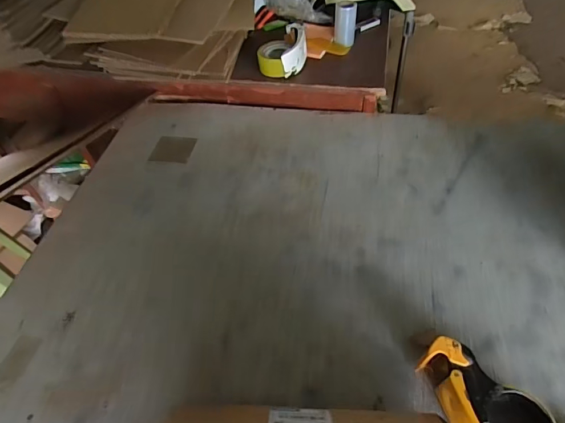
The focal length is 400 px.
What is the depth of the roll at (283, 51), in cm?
99.3
